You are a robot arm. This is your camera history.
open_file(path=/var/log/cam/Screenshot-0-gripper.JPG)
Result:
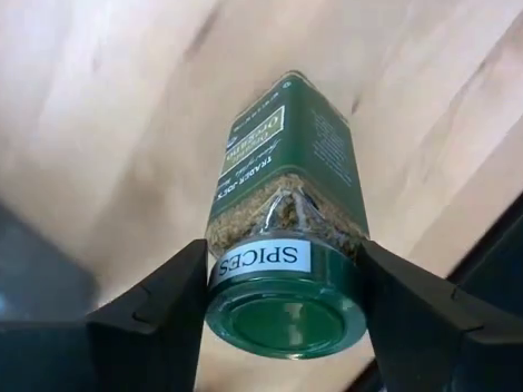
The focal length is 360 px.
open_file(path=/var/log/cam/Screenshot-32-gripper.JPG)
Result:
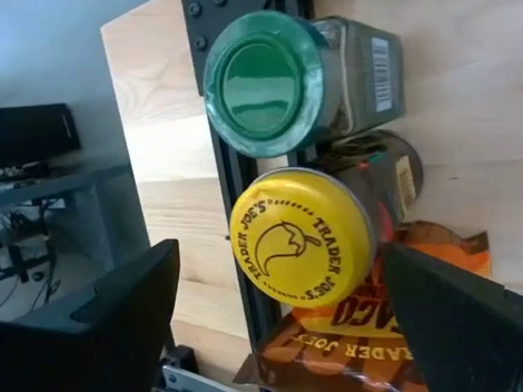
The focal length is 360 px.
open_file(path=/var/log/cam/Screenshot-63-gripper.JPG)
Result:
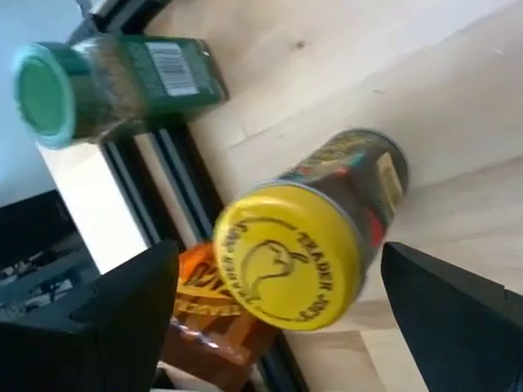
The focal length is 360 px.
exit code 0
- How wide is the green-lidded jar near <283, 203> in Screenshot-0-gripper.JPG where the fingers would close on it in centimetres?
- Just about 5.1cm.
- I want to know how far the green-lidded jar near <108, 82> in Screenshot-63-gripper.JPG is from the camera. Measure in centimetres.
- Close to 15.6cm.
